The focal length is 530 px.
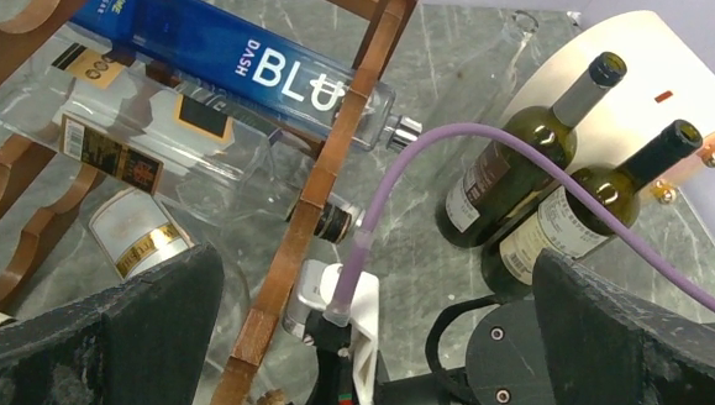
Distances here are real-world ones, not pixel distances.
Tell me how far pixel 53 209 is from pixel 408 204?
37.0 centimetres

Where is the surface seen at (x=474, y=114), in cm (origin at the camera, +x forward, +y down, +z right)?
(54.3, -9.1, 12.2)

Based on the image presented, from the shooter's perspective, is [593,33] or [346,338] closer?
[346,338]

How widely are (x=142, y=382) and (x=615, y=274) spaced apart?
706 mm

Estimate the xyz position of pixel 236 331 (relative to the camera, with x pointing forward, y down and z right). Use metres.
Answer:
(0.494, 0.117, -0.108)

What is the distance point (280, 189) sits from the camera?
0.426 meters

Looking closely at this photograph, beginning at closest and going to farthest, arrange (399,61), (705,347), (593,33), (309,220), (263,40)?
(705,347) < (309,220) < (263,40) < (593,33) < (399,61)

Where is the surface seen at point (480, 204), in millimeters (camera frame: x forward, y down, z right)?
(563, 2, 133)

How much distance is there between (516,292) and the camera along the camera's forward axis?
0.602 meters

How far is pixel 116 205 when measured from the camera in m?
0.463

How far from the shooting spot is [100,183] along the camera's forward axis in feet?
1.770

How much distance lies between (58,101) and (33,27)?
5.7 cm

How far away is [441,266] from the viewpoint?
2.044ft

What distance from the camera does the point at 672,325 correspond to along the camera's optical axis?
0.285ft

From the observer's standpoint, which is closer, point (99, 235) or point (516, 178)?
point (99, 235)

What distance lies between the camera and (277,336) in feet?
1.737

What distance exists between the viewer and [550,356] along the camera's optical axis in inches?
5.08

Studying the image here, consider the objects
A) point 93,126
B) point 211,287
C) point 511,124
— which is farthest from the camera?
point 511,124

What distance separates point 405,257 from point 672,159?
0.301 metres

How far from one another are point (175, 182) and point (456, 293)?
34.7 cm

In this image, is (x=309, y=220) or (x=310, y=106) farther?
(x=310, y=106)

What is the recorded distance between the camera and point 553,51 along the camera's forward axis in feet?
3.022

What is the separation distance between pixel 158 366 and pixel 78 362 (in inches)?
1.15
